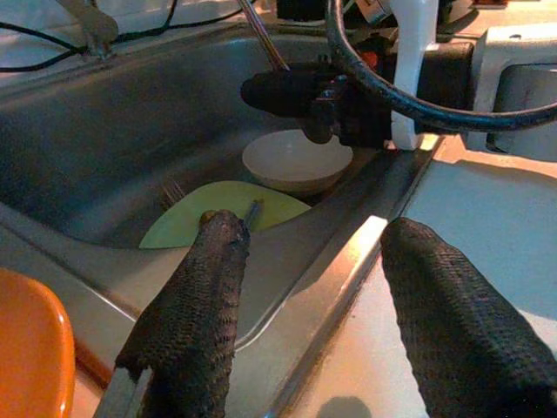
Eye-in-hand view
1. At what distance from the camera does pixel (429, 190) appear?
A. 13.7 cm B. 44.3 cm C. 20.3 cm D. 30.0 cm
C. 20.3 cm
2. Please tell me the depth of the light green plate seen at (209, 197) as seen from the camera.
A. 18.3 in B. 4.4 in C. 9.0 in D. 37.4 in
A. 18.3 in
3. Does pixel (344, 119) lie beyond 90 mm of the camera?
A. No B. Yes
B. Yes
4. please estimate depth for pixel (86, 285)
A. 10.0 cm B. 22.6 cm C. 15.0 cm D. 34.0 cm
C. 15.0 cm
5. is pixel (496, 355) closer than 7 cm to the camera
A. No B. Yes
B. Yes
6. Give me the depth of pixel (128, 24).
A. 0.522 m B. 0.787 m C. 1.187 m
A. 0.522 m
